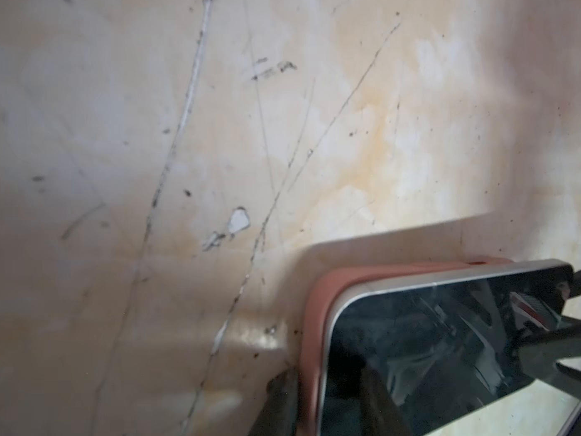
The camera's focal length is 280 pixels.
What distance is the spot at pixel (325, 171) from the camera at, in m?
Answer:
0.099 m
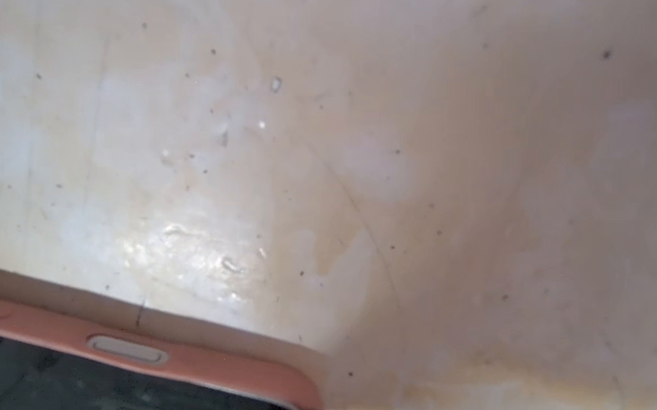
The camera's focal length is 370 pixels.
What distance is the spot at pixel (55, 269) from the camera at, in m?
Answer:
0.086 m
